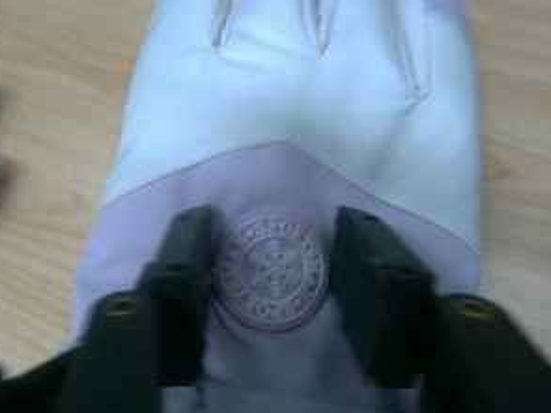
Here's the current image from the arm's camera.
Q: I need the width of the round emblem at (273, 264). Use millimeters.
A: 24 millimeters wide.
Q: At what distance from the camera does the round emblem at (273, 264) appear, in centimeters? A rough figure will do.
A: Estimated at 9 centimeters.
